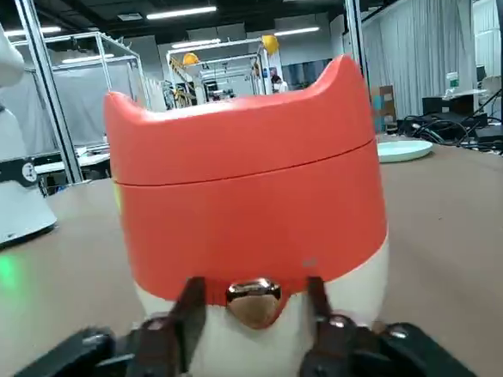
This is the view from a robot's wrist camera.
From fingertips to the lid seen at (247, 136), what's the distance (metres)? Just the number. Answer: 0.071
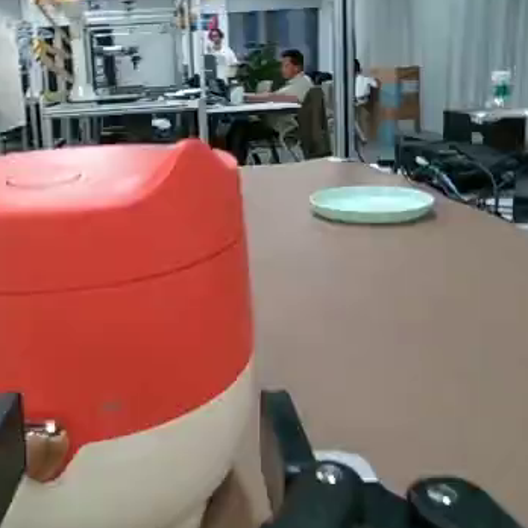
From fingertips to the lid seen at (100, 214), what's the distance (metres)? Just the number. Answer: 0.076
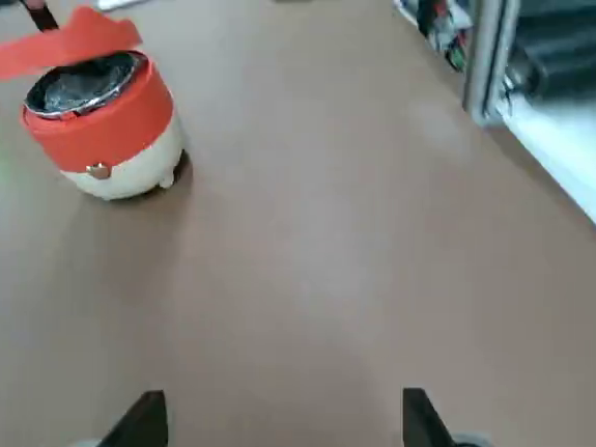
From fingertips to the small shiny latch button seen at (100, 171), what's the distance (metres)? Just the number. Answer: 0.439
